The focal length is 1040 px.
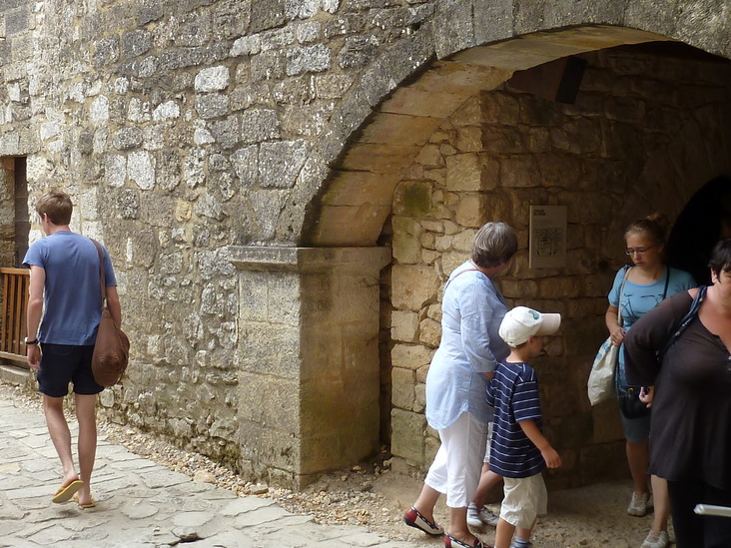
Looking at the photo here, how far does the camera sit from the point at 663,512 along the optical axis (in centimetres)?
431

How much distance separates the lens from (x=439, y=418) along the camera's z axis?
13.7ft

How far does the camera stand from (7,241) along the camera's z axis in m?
8.02

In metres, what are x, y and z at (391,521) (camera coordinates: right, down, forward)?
(0.12, 1.13, 4.81)

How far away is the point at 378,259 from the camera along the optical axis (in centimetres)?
538

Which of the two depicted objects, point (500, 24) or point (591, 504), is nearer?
point (500, 24)

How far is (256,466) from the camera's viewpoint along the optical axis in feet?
18.0

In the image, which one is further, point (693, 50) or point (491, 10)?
point (693, 50)

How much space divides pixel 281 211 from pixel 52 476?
74.3 inches

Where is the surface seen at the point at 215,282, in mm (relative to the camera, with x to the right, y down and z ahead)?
(-834, 49, 5725)

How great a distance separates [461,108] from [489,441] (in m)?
1.62

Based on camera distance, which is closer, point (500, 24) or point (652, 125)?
point (500, 24)

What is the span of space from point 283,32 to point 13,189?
12.6 feet

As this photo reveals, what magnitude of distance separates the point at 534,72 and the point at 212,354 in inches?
92.2

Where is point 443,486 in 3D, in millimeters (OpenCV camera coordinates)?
(313, 859, 4275)

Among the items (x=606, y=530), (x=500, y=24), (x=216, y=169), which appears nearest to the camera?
(x=500, y=24)

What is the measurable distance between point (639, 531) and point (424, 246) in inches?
64.5

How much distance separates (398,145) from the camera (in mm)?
4835

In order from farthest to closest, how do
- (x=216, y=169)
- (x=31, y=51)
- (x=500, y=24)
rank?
(x=31, y=51) → (x=216, y=169) → (x=500, y=24)

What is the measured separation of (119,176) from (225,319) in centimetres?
137

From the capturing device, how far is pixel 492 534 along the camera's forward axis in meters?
4.64

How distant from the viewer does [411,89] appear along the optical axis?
4.47m

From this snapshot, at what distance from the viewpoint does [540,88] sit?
16.3ft
